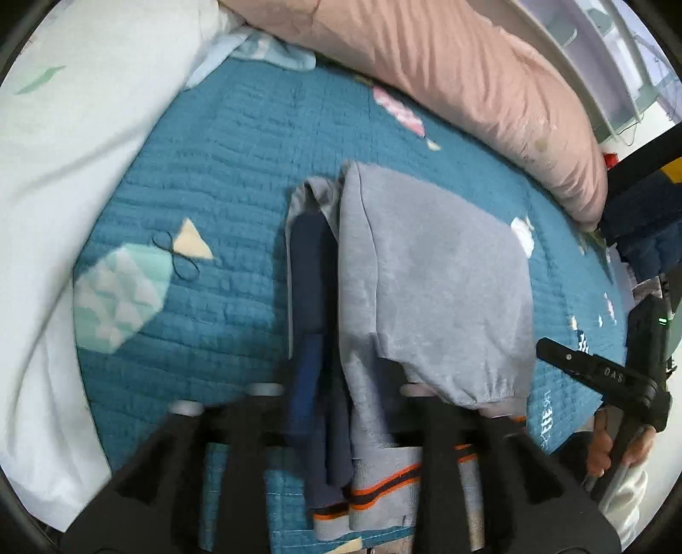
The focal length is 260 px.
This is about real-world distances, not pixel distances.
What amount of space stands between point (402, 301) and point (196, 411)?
129mm

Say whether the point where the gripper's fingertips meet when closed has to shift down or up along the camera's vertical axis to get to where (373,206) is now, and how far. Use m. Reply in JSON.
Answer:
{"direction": "up", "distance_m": 0.081}

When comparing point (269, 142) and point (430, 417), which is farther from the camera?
point (269, 142)

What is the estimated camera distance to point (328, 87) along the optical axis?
0.309 meters

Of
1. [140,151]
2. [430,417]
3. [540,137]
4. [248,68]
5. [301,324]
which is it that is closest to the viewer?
[430,417]

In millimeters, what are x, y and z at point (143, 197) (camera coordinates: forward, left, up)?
(163, 163, 64)

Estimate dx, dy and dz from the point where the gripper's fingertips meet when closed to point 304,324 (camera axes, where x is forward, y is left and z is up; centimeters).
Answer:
(1.2, 2.0, 0.8)

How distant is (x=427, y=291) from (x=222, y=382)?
0.148 m

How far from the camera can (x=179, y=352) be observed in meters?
0.142

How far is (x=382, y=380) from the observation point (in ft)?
0.280

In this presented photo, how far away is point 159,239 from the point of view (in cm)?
15.9

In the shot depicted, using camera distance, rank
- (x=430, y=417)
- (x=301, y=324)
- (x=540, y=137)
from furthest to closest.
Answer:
1. (x=540, y=137)
2. (x=301, y=324)
3. (x=430, y=417)

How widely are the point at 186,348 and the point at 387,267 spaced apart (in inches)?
5.54

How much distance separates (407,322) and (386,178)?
0.104 meters

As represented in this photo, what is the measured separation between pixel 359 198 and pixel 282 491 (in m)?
0.201

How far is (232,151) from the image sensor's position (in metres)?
0.212

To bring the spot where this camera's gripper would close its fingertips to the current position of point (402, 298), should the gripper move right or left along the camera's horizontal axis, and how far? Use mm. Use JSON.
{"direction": "right", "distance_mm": 38}

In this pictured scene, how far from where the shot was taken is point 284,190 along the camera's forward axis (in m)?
0.218

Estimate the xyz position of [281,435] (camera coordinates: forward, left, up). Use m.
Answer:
(0.063, 0.017, -0.045)

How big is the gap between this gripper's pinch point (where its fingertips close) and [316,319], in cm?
2.0

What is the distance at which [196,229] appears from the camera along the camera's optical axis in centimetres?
17.5

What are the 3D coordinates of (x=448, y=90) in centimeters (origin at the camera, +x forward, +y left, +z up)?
(31.6, -17.3, 29.9)

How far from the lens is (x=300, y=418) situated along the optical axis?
0.068m

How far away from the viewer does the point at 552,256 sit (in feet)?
1.321

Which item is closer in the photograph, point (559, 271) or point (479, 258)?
point (479, 258)

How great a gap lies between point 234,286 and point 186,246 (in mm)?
48

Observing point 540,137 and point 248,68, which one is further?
point 540,137
